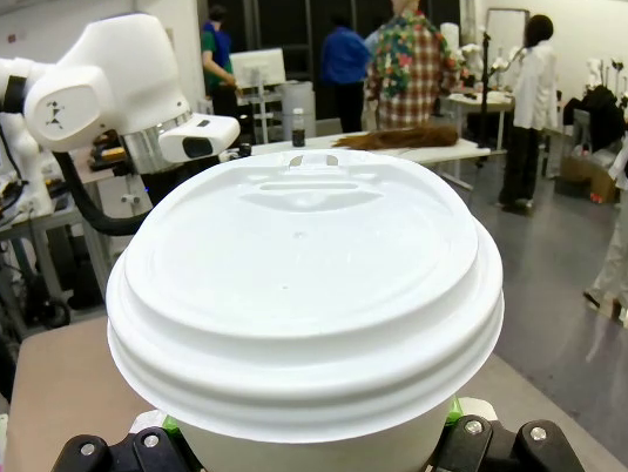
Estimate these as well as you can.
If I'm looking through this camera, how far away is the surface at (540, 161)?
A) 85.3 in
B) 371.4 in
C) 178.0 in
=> C) 178.0 in
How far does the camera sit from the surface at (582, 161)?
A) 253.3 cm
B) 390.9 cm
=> B) 390.9 cm
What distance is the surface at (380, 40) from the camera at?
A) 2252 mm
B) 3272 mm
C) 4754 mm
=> A) 2252 mm
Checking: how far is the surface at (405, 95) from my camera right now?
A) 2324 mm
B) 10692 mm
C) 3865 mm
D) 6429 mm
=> A) 2324 mm
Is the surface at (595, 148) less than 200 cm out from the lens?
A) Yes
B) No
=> B) No
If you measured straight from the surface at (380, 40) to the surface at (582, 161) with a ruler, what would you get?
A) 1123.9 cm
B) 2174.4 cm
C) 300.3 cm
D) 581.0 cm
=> C) 300.3 cm
